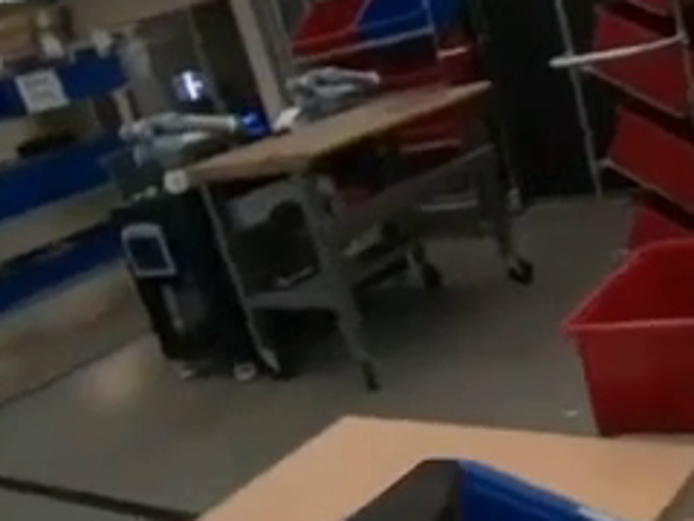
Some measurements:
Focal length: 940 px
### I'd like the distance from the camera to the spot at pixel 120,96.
609 cm

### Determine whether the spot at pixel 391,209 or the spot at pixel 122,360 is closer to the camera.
The spot at pixel 391,209

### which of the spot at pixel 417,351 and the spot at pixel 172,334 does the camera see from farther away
The spot at pixel 172,334

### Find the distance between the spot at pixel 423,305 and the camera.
446 cm

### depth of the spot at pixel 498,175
447 cm

